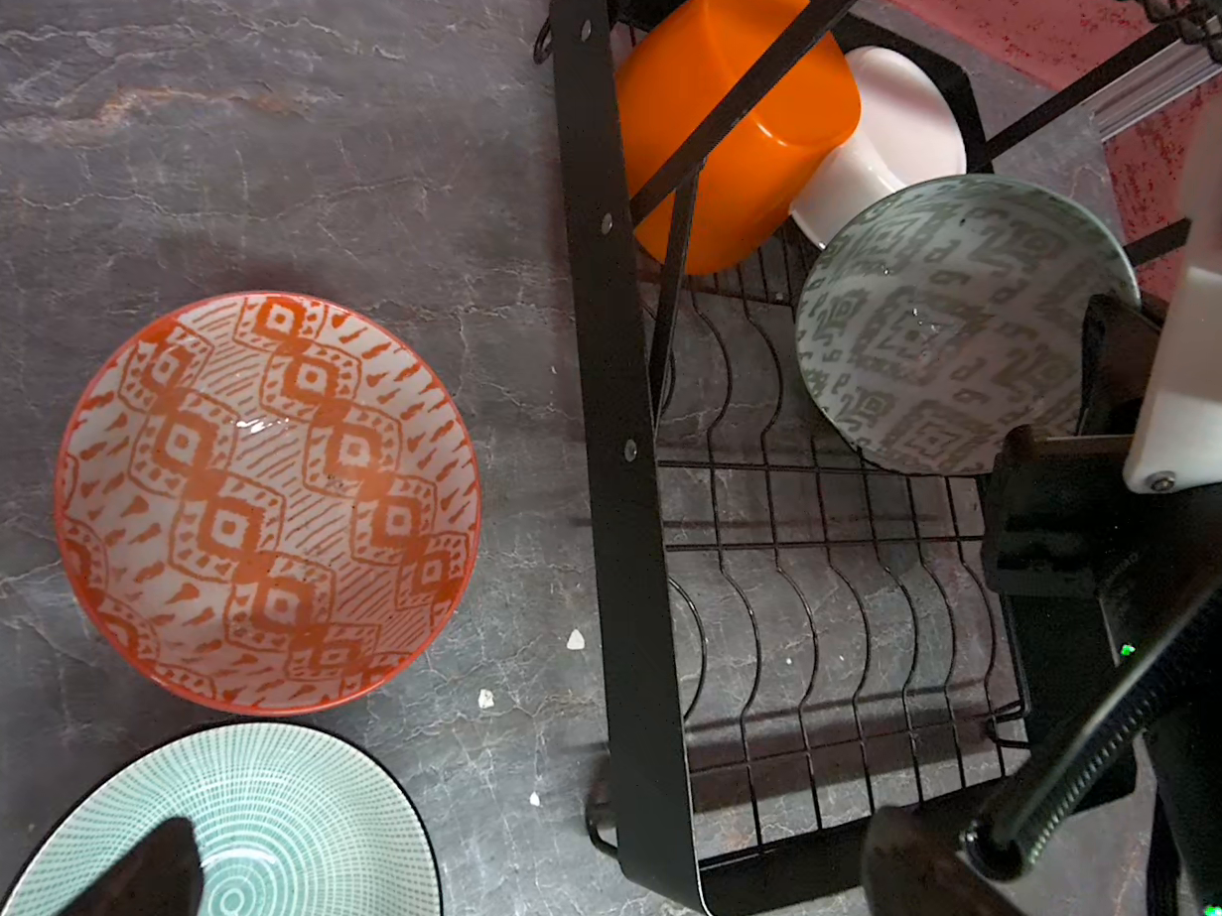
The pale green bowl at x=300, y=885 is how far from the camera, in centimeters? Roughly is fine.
23 centimeters
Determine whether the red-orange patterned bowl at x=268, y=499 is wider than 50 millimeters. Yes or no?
Yes
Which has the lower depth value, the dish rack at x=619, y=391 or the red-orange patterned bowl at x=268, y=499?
The red-orange patterned bowl
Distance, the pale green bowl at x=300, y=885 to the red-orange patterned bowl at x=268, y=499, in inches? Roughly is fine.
5 inches
